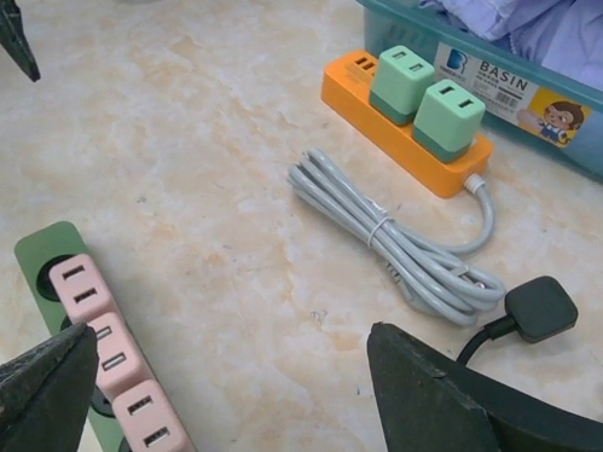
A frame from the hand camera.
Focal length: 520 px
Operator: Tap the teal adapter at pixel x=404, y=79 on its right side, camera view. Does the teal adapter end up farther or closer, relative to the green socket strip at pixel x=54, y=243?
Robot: Closer
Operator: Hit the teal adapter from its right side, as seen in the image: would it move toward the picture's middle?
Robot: Yes
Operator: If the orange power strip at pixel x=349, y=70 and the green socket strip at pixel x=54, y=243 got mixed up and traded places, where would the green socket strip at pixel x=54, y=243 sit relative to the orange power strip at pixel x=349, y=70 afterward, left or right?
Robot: Right
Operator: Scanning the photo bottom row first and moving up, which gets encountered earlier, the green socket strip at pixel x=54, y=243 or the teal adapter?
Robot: The green socket strip
